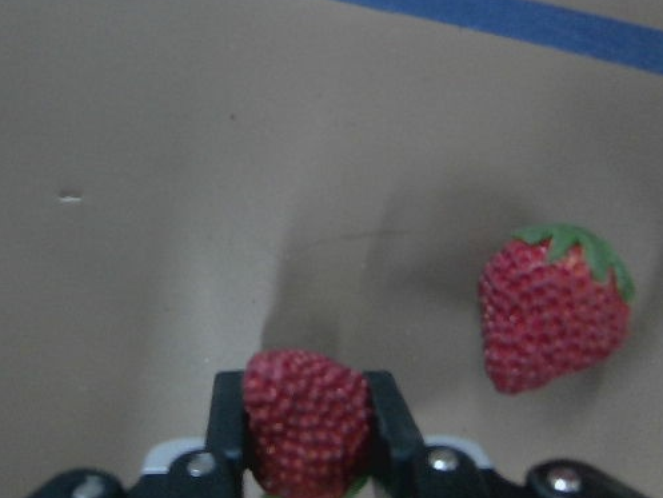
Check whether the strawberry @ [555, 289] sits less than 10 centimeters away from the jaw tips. yes
